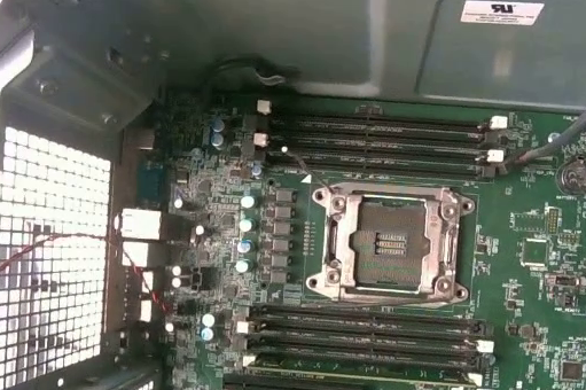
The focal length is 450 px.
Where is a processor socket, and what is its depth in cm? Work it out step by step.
Location: (390, 246)
Edges: (325, 241), (455, 249)
Size in pixels = sqrt((455 - 325)^2 + (249 - 241)^2) = 130 px
Physical size ≈ 8.3 cm
Distance = focal length * physical size / size in pixels = 450 * 8.3 / 130 = 28.7 cm
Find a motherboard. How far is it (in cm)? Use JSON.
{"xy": [365, 258], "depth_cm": 29.0}
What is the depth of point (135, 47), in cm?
22.1
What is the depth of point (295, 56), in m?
0.249
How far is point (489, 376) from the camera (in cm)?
29.1
